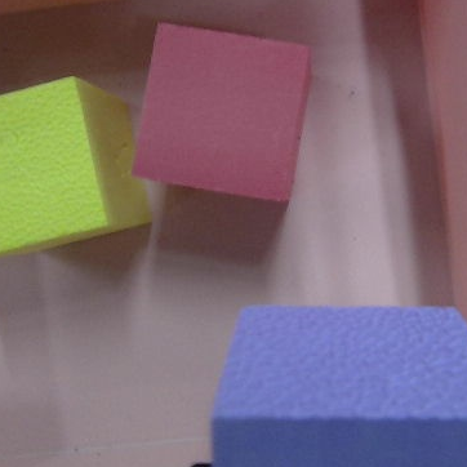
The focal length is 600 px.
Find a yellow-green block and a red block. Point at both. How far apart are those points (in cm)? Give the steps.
Yellow-green block: pixel (36, 158), depth ≈ 23.3 cm
Red block: pixel (226, 93), depth ≈ 23.4 cm
Offset across the image ≈ 7.8 cm
Depth offset = 23.4 - 23.3 = 0.1 cm
Distance = √(offset across the image² + depth offset²) = √(7.8² + 0.1²) = 7.8 cm
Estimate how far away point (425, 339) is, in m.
0.106
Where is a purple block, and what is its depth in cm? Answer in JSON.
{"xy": [332, 392], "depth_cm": 8.9}
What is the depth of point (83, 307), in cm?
29.3
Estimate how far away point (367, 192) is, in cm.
29.1
